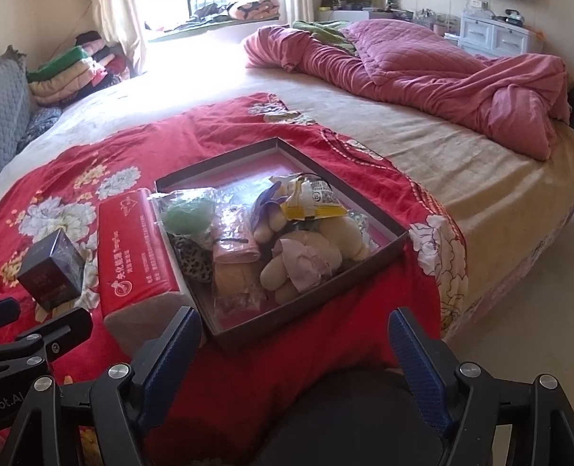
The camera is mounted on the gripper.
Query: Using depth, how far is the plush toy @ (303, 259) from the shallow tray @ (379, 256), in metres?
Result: 0.085 m.
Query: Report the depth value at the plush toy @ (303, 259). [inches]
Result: 10.1 in.
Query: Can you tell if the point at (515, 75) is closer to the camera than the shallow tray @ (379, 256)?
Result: Nope.
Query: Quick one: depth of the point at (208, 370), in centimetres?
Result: 24.2 cm.
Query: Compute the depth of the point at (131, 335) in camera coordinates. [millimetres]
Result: 205 mm.
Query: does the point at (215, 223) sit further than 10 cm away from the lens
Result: Yep.
